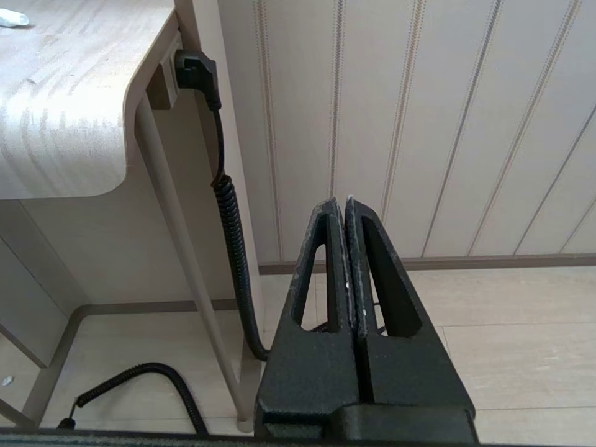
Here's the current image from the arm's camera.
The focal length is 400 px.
1. Where along the depth axis is the surface at <293, 84>, counting from the camera in millimeters? Return JSON.
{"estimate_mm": 754}
2. Out of the surface at <410, 115> and the surface at <477, 383>, which is closer in? Return JSON.
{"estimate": "surface at <410, 115>"}
3. Tell me the distance between the camera and the surface at <18, 399>. [millimeters] Return JSON.
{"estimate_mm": 977}
4. How much distance separates the camera from the surface at <577, 156> in millimeters? Return JSON.
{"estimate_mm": 870}
5. How far away from the viewer does the surface at <553, 26> sit in millimeters? Return JSON.
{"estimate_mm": 660}
6. Estimate the camera's range to the surface at <249, 73>. [millimeters] Return JSON.
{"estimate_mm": 737}
